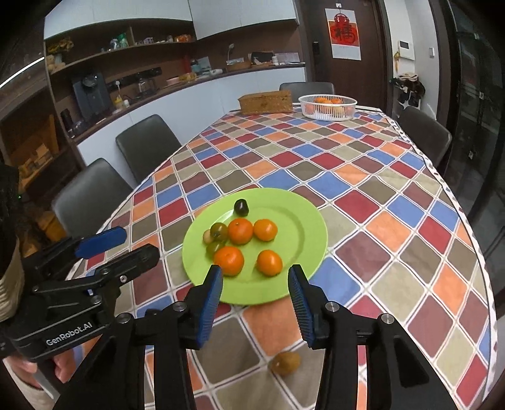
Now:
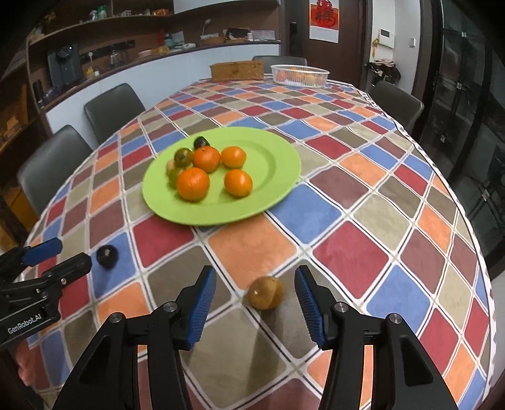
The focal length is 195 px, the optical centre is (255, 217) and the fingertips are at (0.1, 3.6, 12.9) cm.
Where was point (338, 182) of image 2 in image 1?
[362, 252]
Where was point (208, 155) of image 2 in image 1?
[242, 229]
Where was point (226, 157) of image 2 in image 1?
[259, 230]
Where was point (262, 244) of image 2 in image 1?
[286, 321]
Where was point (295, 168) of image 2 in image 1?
[322, 242]
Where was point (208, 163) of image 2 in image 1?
[242, 237]
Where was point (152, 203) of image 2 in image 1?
[191, 274]
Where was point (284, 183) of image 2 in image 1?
[311, 261]
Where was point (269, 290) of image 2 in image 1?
[288, 364]
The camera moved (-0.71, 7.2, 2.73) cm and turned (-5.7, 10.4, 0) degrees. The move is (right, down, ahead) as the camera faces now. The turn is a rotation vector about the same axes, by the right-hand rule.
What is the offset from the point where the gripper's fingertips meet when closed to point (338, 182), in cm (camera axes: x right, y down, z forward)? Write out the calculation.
In image 1: (362, 252)
Lens distortion: too large to triangulate
Estimated depth: about 24.7 cm
Right of the camera: about 11.3 cm
Down from the camera: about -4.8 cm
From the fingertips = (right, down, depth) - fingertips = (11.3, -4.8, 24.7) - (0.1, 3.6, 12.9) = (11.2, -8.4, 11.8) cm
Between the fingers? no
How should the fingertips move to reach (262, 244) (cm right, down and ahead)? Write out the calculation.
In image 1: (286, 321)
Lens distortion: too large to triangulate
Estimated depth: about 18.9 cm
Right of the camera = (x - centre x) * depth / focal length = (262 - 255) * 18.9 / 195 = 0.7 cm
Down from the camera = (y - centre y) * depth / focal length = (244 - 217) * 18.9 / 195 = 2.6 cm
From the fingertips = (right, down, depth) - fingertips = (0.7, 2.6, 18.9) - (0.1, 3.6, 12.9) = (0.6, -1.0, 6.0) cm
Between the fingers? no
